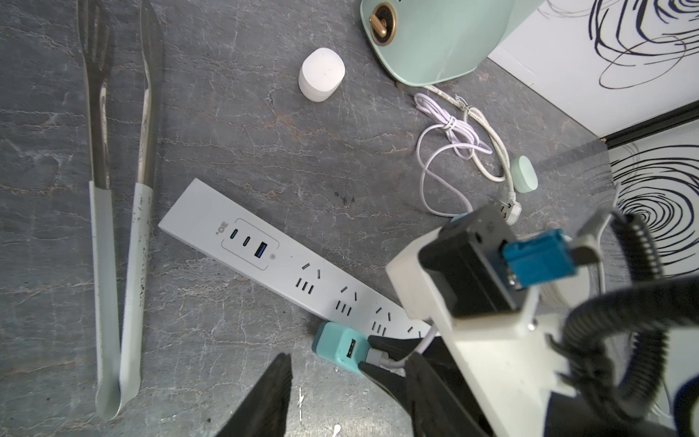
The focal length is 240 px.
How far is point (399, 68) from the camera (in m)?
0.317
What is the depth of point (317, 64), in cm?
27.1
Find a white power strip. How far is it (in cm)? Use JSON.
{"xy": [205, 219], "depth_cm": 19.0}
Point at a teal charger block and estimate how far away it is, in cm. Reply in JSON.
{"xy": [340, 345], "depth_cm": 19.6}
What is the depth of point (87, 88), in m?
0.183
